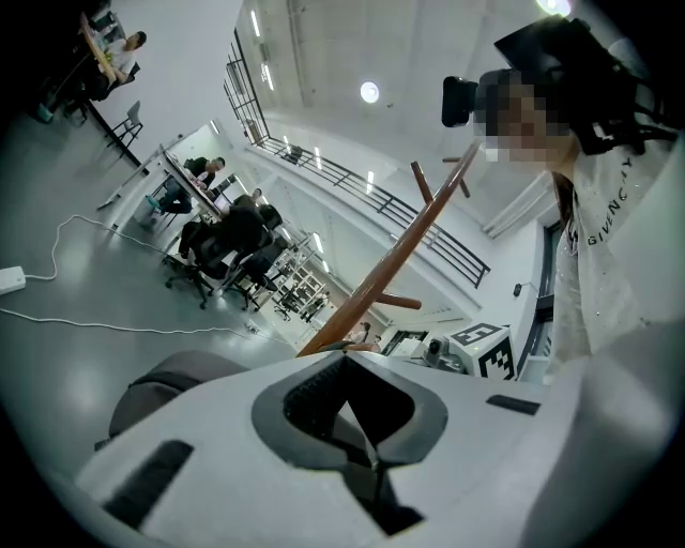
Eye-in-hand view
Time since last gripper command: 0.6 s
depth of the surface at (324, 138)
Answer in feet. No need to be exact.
Approx. 12 ft
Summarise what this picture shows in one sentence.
A fisheye view from a gripper shows a brown wooden stand with short pegs in a large white workspace, with a person wearing head-mounted gear close by and other people seated at desks in the background.
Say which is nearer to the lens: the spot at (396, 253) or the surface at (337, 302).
The spot at (396, 253)
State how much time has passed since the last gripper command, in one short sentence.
The last gripper command was 0.6 s ago.
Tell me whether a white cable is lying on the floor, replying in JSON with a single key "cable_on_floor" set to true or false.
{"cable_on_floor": true}
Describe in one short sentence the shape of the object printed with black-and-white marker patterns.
It is shaped like a cube.
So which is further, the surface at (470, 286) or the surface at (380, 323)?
The surface at (380, 323)
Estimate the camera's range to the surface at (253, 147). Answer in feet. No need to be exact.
Approx. 13 ft
